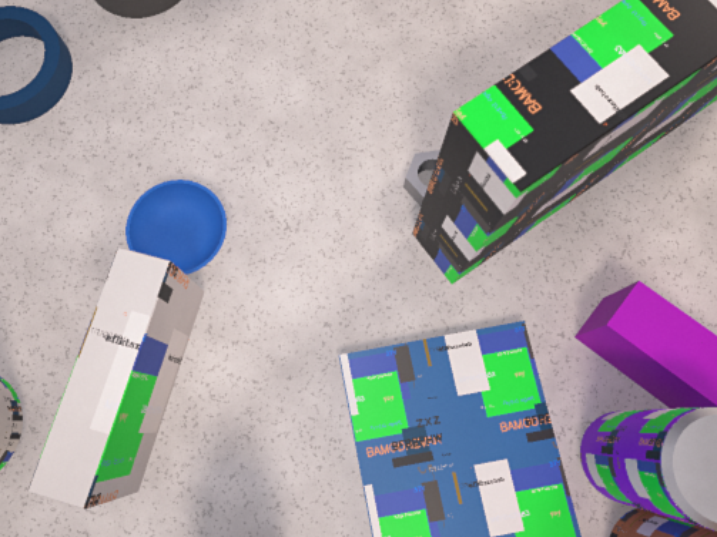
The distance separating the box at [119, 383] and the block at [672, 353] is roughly 36 cm.
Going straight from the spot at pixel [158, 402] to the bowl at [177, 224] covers 15 cm.
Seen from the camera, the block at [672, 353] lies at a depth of 40 cm.
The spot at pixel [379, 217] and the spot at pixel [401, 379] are 14 cm apart.
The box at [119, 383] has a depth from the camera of 35 cm.
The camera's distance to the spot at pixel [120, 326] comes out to 36 cm.
